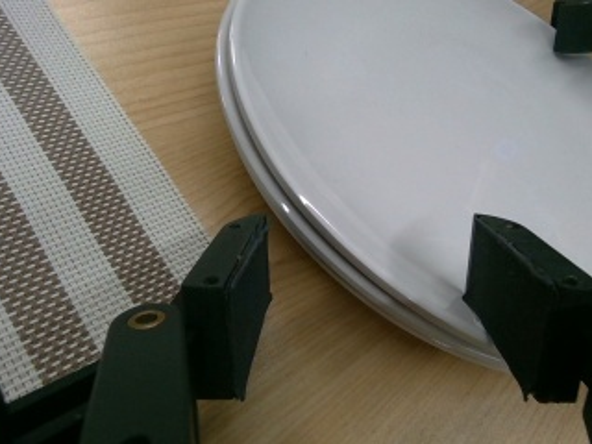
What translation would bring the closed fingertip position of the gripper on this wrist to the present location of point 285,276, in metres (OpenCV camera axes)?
(-0.023, 0.009, 0.009)

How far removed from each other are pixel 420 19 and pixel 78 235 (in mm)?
169

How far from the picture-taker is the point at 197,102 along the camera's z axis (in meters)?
0.147

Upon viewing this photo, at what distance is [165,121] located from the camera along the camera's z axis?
5.45 inches

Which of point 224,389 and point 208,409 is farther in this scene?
point 208,409

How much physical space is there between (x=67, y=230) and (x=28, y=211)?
0.035 ft

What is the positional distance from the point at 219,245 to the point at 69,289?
46mm

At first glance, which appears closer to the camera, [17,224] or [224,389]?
[224,389]

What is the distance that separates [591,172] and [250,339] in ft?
0.587

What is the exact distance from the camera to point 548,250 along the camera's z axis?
0.237 feet

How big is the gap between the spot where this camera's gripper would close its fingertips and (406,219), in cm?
1.8

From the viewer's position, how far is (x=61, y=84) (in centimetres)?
13.4

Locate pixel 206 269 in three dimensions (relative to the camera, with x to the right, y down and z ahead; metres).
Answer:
(-0.016, 0.008, 0.072)

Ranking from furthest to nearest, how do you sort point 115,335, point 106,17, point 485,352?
point 106,17 > point 485,352 > point 115,335

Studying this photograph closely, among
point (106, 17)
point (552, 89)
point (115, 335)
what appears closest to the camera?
point (115, 335)

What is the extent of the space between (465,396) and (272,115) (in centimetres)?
9.8

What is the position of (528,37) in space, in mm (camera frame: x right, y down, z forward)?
(122, -97, 199)

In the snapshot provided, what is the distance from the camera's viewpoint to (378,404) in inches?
4.26

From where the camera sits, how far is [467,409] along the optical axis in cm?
11.4

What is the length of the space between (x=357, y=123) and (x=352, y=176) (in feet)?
0.091

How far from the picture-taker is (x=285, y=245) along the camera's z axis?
12.6 cm

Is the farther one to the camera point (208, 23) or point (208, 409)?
point (208, 23)

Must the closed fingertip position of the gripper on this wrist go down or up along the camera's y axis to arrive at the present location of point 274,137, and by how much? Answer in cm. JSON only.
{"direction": "up", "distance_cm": 2.7}

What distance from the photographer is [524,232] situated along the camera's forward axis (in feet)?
0.263

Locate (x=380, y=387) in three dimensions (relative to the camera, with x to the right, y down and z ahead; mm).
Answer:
(24, 47, 111)

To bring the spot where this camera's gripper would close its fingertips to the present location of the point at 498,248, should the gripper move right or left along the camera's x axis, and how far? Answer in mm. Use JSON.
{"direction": "right", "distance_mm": 20}

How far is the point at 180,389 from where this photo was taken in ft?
0.172
